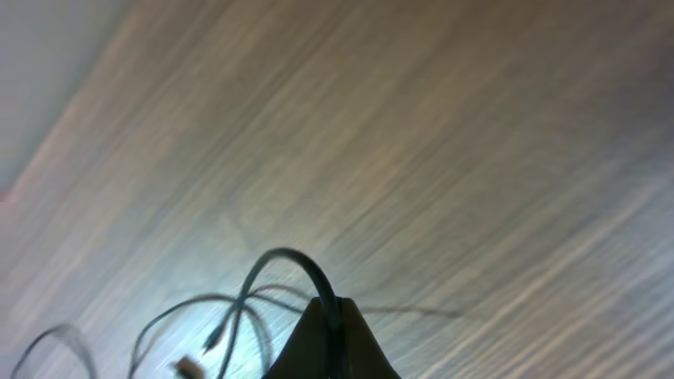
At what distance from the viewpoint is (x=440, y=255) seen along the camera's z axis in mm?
255

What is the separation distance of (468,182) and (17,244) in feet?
1.90

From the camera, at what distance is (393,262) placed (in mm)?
268

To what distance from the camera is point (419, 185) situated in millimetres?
266

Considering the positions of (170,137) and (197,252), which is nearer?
(197,252)

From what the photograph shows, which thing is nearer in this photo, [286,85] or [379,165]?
[379,165]

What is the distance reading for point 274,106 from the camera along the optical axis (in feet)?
1.06

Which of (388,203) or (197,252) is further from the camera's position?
(197,252)

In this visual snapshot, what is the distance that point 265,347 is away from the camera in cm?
30.4

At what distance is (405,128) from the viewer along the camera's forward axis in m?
0.27

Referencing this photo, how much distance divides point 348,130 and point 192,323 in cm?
24.4

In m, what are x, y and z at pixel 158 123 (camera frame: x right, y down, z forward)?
(-0.196, -0.073, 0.381)

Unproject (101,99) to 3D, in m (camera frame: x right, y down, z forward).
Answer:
(-0.290, -0.112, 0.423)

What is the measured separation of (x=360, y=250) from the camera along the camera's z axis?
27.9 centimetres

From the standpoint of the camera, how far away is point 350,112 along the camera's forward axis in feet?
0.96

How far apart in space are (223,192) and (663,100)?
34.5cm

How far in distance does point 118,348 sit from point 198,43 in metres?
0.35
